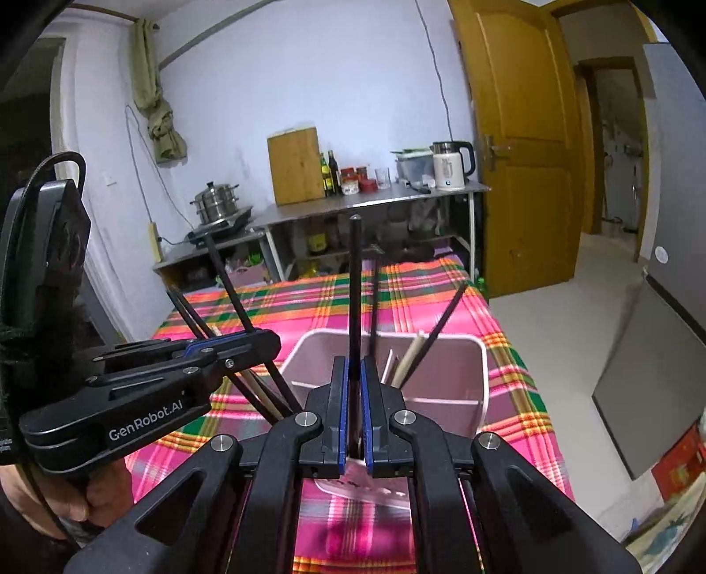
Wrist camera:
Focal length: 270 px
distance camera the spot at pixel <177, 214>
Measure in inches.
57.5

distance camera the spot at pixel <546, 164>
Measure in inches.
43.5

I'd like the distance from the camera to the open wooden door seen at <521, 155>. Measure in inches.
43.0

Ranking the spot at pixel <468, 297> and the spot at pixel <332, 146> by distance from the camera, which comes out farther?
spot at pixel <332, 146>

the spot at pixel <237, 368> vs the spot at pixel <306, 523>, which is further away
spot at pixel <306, 523>

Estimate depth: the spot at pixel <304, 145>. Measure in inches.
53.9

